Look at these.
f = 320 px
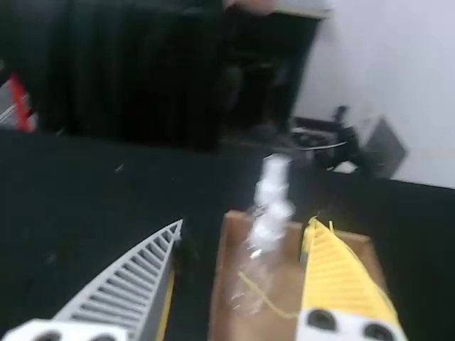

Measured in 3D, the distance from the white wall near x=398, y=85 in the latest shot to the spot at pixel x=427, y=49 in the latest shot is 177 millimeters.
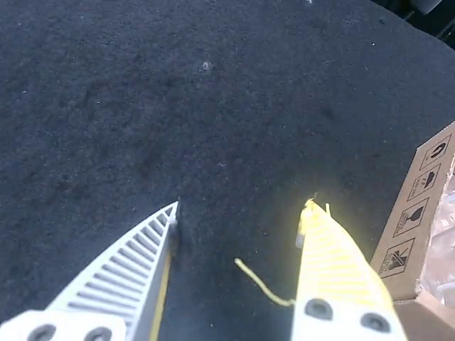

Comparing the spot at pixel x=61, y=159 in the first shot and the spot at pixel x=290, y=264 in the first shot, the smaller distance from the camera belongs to the spot at pixel x=290, y=264 in the first shot.
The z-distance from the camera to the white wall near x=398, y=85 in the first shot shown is 1207 millimeters.
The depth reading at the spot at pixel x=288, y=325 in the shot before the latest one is 313 millimeters.
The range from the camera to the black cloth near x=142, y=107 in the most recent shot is 217 millimeters.
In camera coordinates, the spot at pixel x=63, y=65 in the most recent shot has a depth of 221 millimeters.
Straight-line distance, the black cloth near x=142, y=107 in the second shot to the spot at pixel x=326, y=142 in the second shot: 131 millimeters.
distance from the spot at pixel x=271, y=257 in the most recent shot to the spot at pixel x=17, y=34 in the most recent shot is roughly 228 millimeters
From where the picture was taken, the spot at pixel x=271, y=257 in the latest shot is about 185 millimeters away.
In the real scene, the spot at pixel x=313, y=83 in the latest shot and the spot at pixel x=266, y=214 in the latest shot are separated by 123 millimeters, point to point.
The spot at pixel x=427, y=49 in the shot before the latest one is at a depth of 1047 millimeters.
